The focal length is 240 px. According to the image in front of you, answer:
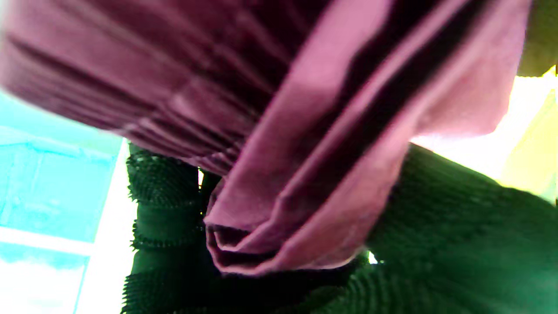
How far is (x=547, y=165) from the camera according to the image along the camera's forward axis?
0.580 m

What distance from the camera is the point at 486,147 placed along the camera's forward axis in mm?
525

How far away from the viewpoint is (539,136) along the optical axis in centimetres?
55.1

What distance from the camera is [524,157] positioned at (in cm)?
55.9

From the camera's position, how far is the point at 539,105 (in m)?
0.528

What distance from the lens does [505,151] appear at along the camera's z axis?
54.3 centimetres
